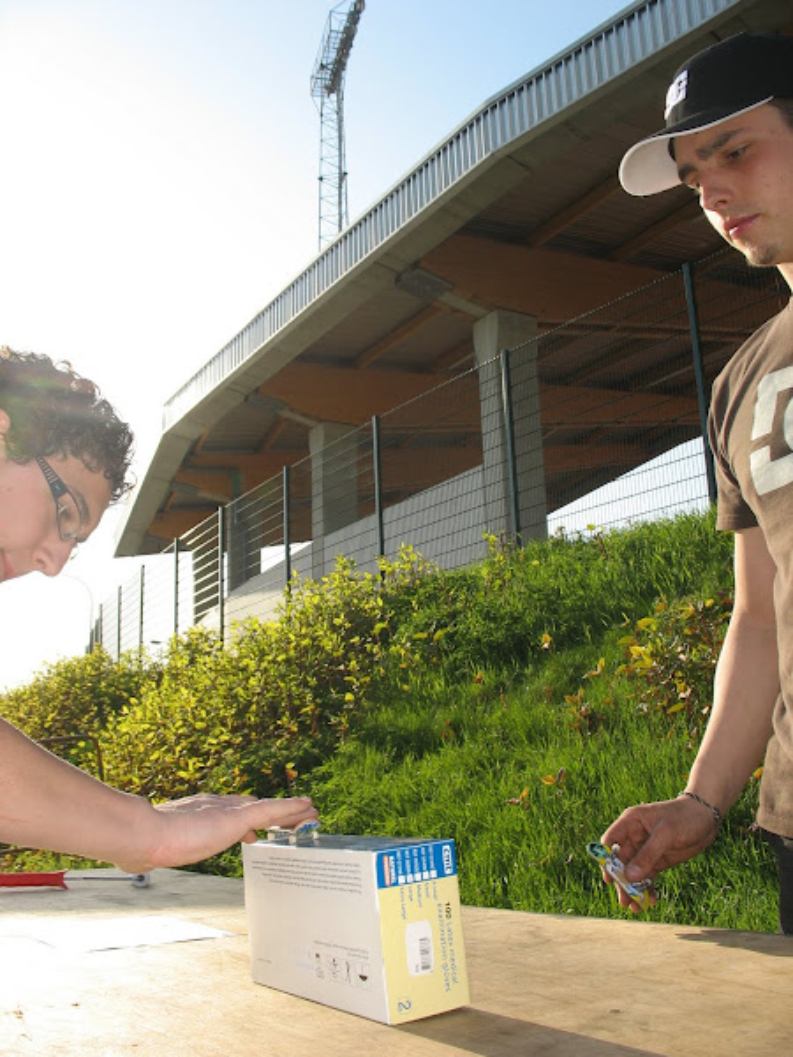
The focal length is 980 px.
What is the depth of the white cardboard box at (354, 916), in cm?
126.1
